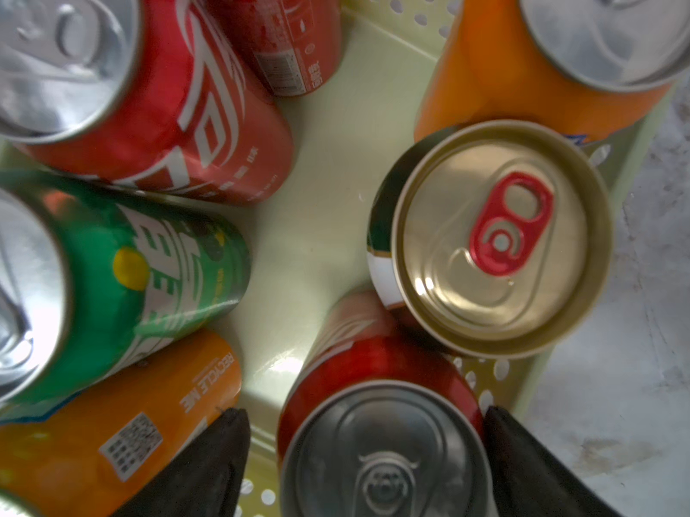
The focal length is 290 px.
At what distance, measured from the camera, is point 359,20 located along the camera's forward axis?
174mm

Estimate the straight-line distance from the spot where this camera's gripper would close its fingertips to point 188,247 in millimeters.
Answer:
92

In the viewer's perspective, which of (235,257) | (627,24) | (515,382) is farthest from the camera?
(235,257)

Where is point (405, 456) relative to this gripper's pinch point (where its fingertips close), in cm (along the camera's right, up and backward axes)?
(0.8, 0.3, 2.1)

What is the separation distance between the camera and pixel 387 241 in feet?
0.242

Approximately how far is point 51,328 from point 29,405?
0.041 metres

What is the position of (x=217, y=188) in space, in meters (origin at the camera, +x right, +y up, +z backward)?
(-0.054, 0.028, -0.128)

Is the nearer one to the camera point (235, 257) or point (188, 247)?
point (188, 247)

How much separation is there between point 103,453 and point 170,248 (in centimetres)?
6.3

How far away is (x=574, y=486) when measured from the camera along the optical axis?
59mm

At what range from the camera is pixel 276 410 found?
0.196m

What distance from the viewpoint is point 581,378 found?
0.183 metres

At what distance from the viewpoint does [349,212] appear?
0.184 metres

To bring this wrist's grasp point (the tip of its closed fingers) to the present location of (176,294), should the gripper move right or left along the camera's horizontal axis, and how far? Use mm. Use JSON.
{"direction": "left", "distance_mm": 69}

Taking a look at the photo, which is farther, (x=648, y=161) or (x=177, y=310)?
(x=648, y=161)

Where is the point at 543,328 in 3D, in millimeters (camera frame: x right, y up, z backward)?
(51, -17, -71)

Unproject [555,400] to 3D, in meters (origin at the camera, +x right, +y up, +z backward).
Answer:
(0.142, -0.089, -0.185)

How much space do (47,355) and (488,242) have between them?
0.369 feet

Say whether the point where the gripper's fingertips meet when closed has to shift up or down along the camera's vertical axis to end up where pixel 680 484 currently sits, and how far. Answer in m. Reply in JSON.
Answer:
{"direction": "down", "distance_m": 0.094}

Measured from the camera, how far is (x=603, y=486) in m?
0.186

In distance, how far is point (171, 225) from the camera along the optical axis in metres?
0.117

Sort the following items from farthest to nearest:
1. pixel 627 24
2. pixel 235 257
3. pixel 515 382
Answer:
1. pixel 235 257
2. pixel 515 382
3. pixel 627 24

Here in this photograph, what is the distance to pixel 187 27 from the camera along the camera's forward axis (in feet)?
0.265

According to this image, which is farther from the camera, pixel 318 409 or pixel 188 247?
pixel 188 247

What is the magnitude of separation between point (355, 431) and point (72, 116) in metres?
0.100

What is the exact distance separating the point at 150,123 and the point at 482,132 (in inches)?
3.38

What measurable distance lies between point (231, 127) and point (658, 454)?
0.313 m
